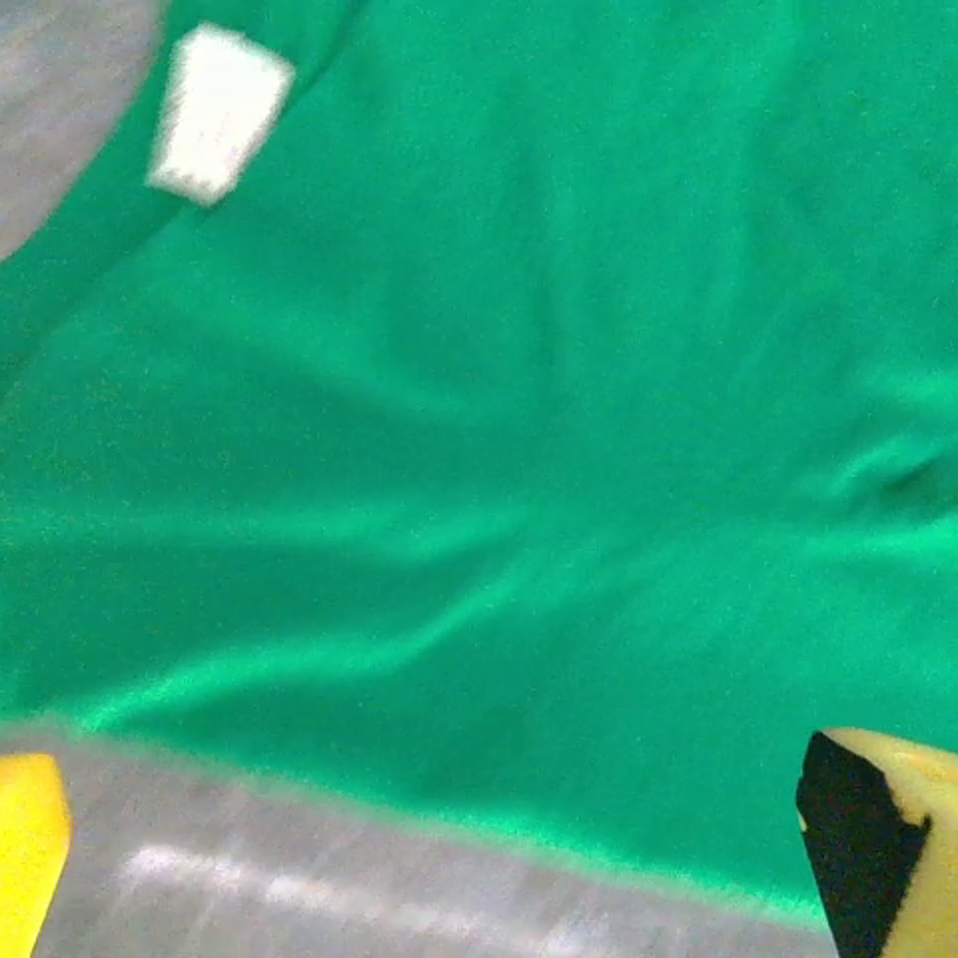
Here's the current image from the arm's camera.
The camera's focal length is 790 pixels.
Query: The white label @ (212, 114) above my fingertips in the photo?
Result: yes
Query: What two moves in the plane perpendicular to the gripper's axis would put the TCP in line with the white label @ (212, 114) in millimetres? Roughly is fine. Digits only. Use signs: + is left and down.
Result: (+47, -70)
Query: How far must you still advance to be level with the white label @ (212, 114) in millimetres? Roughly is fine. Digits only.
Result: 112
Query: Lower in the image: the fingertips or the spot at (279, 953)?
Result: the spot at (279, 953)
